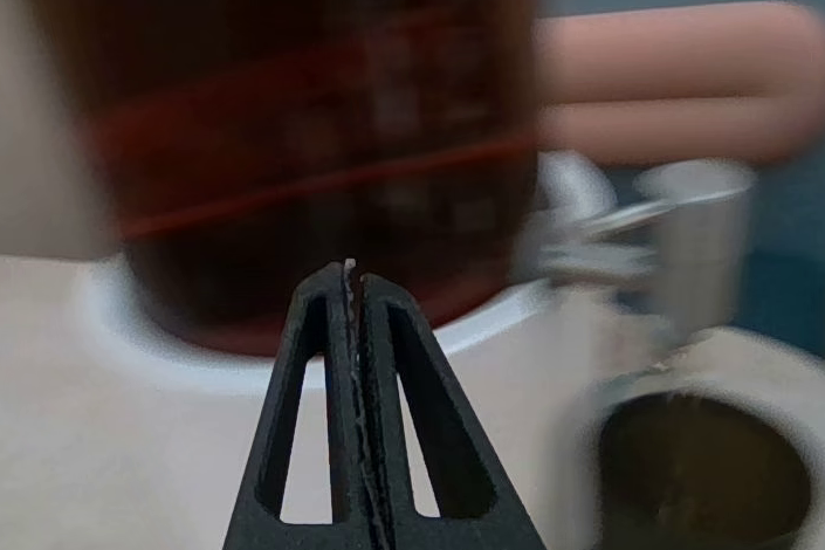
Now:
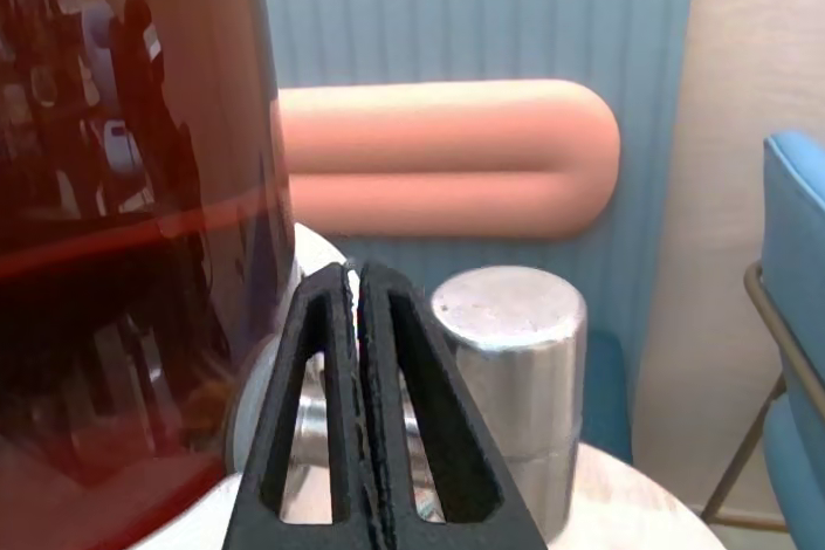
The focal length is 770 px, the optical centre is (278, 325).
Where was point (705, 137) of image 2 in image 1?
out of view
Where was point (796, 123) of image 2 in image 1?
out of view
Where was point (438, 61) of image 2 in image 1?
out of view
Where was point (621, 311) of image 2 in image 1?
out of view
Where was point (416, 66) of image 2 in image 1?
out of view
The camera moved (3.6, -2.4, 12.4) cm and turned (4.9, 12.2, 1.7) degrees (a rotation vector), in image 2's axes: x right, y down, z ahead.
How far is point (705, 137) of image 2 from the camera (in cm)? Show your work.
Same point in image 1: out of view, so can't triangulate
Depth by eye: about 93.8 cm
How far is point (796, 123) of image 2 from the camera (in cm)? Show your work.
Same point in image 1: out of view, so can't triangulate
Depth by eye: about 90.3 cm
